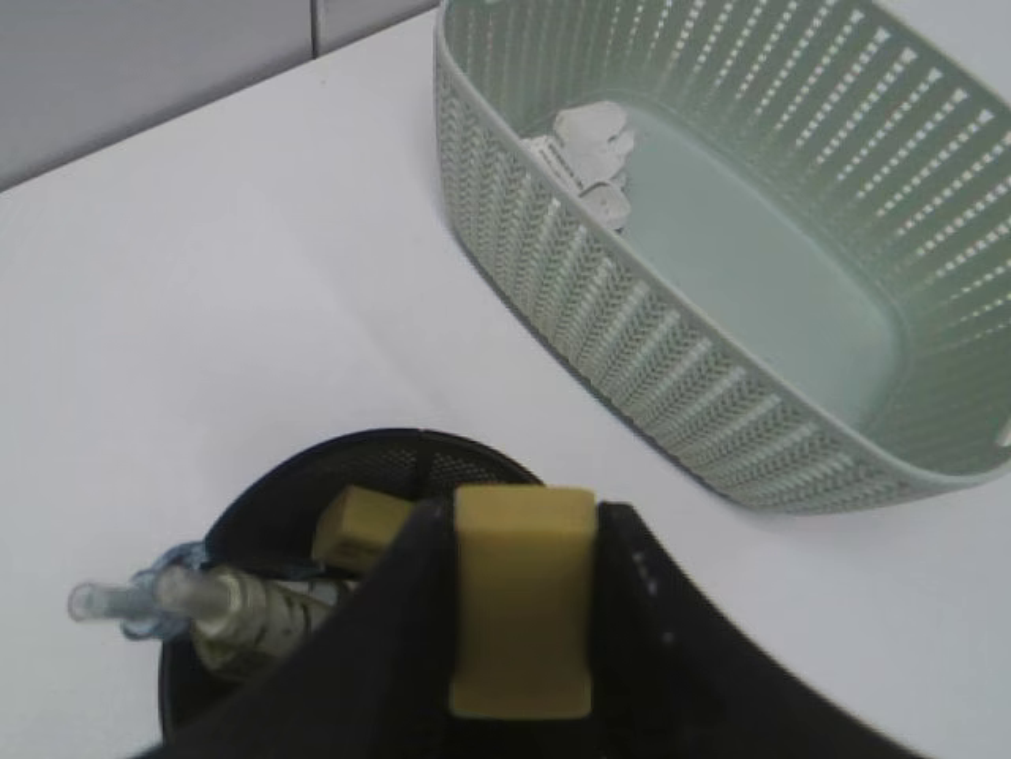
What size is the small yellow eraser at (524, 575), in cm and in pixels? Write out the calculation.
Physical size ~ 3.5 cm
Edge pixels: (521, 719), (526, 486)
Size in the image = sqrt((526 - 521)**2 + (719 - 486)**2) = 233 px
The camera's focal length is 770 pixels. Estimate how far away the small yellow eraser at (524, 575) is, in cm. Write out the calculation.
Depth = focal length * physical size / size in the image = 770 * 3.5 / 233 = 11.6 cm
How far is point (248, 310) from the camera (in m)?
0.269
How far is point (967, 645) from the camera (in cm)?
26.9
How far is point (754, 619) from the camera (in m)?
0.258
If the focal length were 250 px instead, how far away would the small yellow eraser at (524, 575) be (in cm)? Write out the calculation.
Depth = focal length * physical size / size in the image = 250 * 3.5 / 233 = 3.8 cm
